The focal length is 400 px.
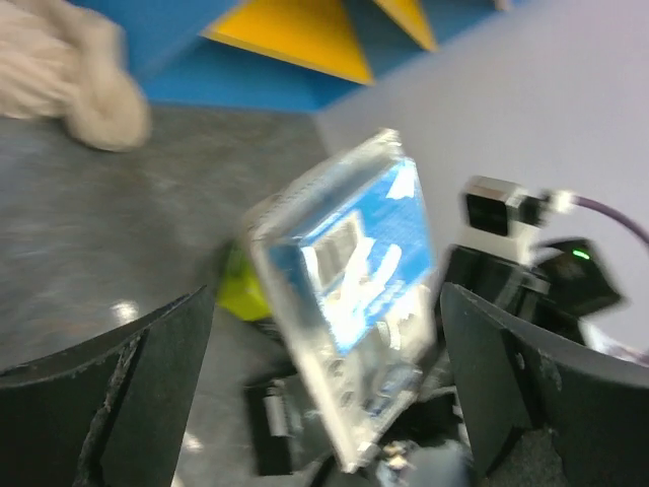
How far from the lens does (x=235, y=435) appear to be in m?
0.421

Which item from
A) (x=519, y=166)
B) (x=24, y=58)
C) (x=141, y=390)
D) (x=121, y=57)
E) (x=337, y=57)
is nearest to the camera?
(x=141, y=390)

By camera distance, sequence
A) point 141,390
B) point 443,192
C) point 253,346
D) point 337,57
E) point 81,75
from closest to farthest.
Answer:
point 141,390 < point 81,75 < point 253,346 < point 337,57 < point 443,192

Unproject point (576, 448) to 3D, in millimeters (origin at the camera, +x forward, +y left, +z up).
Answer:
(68, -43, -35)

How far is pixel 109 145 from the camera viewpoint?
1.237ft

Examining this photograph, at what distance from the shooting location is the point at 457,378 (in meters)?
0.129

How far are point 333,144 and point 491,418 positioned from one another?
82.3 cm

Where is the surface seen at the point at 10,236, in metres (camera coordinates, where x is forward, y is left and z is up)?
(0.299, 0.243, 0.006)

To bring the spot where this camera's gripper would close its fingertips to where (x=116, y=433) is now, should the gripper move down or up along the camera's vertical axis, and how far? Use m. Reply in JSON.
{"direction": "down", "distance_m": 0.021}

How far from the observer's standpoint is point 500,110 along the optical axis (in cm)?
75.0

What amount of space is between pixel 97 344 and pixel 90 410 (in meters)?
0.020

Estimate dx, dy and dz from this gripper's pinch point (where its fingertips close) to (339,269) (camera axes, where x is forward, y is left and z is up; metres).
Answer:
(0.025, -0.006, 0.008)

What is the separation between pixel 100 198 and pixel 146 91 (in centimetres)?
15.1

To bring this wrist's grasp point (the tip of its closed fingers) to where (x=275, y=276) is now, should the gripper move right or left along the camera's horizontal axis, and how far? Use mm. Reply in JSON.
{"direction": "left", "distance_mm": 23}

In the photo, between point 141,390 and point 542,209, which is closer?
point 141,390

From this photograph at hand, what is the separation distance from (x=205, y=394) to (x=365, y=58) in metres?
0.677

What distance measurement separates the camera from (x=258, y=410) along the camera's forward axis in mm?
436

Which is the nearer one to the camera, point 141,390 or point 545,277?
point 141,390

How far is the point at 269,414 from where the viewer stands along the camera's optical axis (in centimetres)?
42.7

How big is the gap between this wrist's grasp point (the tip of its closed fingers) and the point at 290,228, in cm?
3.6

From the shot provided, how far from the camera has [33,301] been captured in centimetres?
29.9

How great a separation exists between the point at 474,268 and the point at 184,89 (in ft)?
1.371

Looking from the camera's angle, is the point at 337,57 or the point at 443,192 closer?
the point at 337,57

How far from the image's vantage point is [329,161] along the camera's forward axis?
0.610 feet

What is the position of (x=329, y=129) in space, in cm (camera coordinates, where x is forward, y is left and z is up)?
(87.5, 0.3, 25.4)

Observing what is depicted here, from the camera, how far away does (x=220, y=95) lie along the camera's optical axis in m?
0.569

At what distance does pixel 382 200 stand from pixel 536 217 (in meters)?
0.180
